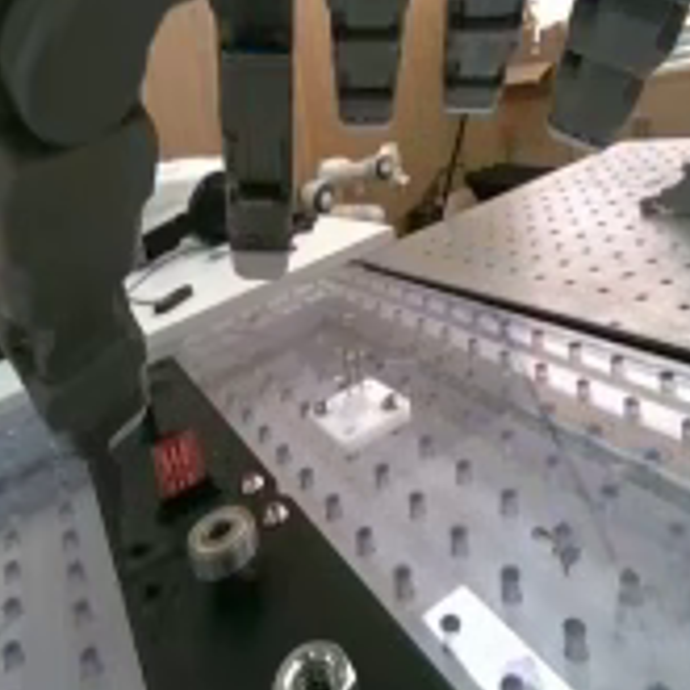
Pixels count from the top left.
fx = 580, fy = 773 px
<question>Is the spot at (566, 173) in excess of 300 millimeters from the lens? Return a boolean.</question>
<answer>True</answer>
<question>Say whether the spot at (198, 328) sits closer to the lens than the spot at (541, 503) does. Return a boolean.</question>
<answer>False</answer>
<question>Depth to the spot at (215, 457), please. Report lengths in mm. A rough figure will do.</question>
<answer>271</answer>
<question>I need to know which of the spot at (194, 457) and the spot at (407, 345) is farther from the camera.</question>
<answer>spot at (407, 345)</answer>
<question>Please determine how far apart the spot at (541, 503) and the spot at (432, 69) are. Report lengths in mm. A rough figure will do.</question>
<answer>3278</answer>
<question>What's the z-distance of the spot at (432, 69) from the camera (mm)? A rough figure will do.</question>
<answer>3220</answer>
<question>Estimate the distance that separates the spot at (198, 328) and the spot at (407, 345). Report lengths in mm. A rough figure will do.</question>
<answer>461</answer>
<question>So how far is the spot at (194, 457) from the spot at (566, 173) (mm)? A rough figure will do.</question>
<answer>512</answer>
